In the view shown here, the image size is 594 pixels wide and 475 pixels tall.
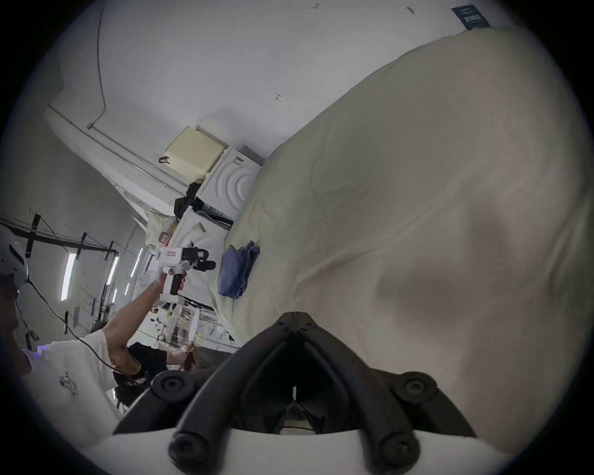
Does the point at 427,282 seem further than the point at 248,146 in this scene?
No

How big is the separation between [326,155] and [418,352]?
44.3cm

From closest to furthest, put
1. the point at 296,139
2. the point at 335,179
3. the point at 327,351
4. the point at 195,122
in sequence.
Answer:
the point at 327,351
the point at 335,179
the point at 296,139
the point at 195,122

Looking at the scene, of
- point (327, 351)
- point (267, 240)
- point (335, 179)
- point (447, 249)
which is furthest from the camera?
point (267, 240)

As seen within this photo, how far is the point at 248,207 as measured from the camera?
0.93m

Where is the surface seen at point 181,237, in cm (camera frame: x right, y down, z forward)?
(-77.5, 0.1, 101.5)

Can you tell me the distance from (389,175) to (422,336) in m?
0.21

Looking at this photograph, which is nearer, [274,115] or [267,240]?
[267,240]

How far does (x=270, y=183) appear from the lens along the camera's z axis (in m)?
0.76

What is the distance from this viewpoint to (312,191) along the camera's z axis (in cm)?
38.2

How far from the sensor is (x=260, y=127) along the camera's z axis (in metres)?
1.20

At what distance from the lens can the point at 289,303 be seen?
0.27 m

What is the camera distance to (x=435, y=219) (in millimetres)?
144

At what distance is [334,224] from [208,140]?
1625 mm

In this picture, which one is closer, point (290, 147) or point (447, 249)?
point (447, 249)

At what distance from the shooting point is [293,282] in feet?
0.94

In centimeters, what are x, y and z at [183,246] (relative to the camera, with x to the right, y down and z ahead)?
(-75.8, 5.5, 101.7)

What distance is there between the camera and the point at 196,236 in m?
1.08

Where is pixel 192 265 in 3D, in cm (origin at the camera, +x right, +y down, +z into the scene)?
(-36.1, 9.6, 53.5)

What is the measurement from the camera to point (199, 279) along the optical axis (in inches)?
41.24

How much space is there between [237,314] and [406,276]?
0.41 meters

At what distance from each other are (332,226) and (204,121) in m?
1.68

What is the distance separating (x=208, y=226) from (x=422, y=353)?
127.6 cm
